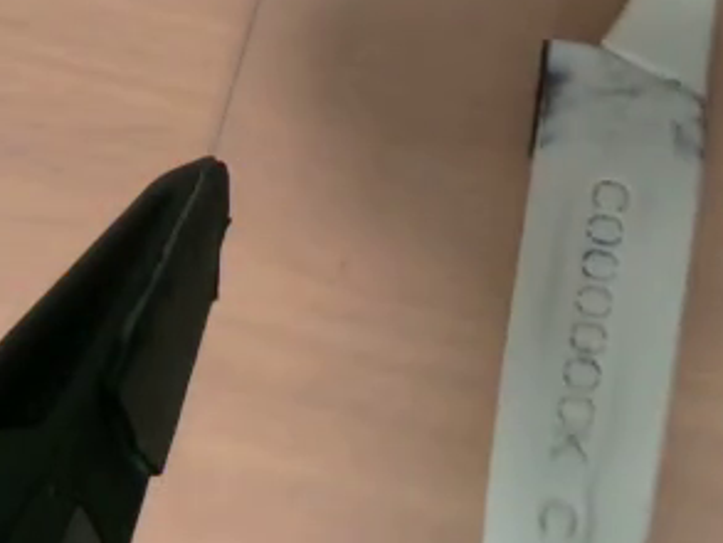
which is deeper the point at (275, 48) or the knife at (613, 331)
The point at (275, 48)
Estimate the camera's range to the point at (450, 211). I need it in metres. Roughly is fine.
About 0.22 metres
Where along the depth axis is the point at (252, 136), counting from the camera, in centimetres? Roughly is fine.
About 23 centimetres
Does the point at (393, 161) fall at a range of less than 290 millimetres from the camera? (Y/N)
Y
